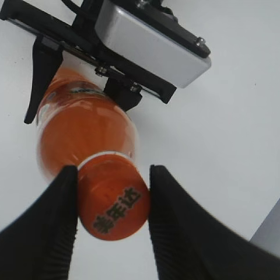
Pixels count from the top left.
measured fingertip distance to the orange cap at 113,204 - 12 mm
